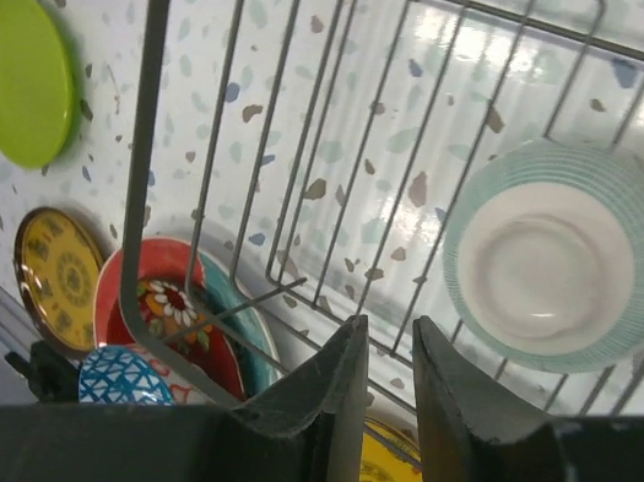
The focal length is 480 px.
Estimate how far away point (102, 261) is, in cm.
43.5
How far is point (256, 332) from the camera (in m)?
0.35
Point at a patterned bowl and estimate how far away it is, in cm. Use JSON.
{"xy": [567, 254], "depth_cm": 17.8}
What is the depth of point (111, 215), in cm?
42.7
